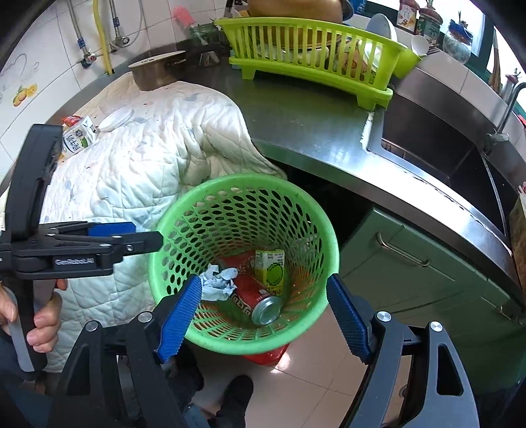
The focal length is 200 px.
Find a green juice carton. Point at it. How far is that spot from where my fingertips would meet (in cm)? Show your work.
Where the fingertips would meet: at (263, 279), depth ≈ 12.9 cm
Green juice carton: at (271, 270), depth ≈ 40.9 cm
Ahead = object depth - fingertip depth = 40.9 - 12.9 = 28.0 cm
Right of the fingertips ≈ 1.8 cm
Down from the fingertips ≈ 5.9 cm
Distance = √(ahead² + right² + down²) = √(28.0² + 1.8² + 5.9²) = 28.7 cm
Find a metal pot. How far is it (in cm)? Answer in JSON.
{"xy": [158, 71], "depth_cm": 38.9}
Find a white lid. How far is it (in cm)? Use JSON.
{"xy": [115, 119], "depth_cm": 34.5}
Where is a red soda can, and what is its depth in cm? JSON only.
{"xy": [253, 300], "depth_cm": 33.2}
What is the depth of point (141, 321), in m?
0.07
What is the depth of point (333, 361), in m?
0.73
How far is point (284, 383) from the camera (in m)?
0.69
